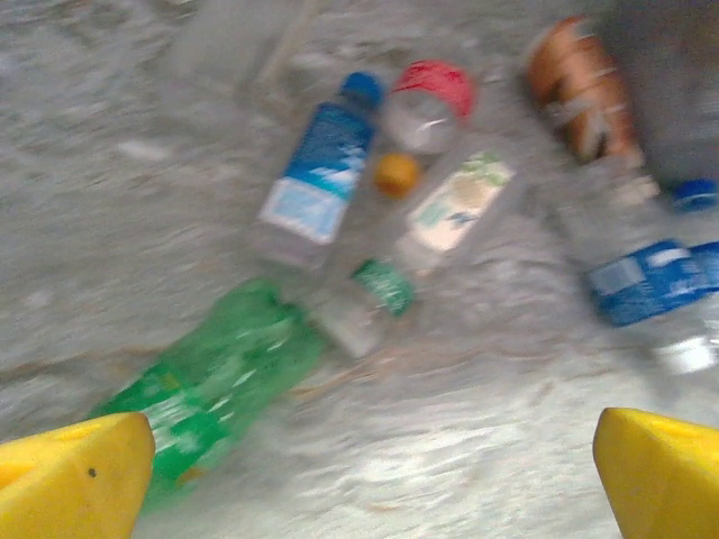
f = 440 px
Query: A pointer held at the orange-brown bottle at <579, 91> should indicate the blue-labelled bottle at <315, 181>. Which way in the image does it aim horizontally, left or right?
Result: left
Query: If this image were split down the middle into two tiles, which tile would hold the green bottle at <212, 381>, right or left?
Result: left
Query: As a diptych made by cutting this image in two, which panel shows the orange-brown bottle at <579, 91>, left or right?
Result: right
Query: If someone wrongly assumed the green bottle at <212, 381> and the red-capped bottle at <431, 96> were equally far from the camera, would they underestimate or overestimate how big the green bottle at <212, 381> is compared with the red-capped bottle at <431, 96>?
Result: overestimate
Query: Assuming grippers parked at each side edge of the image and the closer one picks things up, will the left gripper pick up the green bottle at <212, 381>?
Result: yes
Query: If y increases upward from the bottom of the image, is the y of the red-capped bottle at <431, 96> minus the y of the blue-labelled bottle at <315, 181> negative or positive?
Result: positive
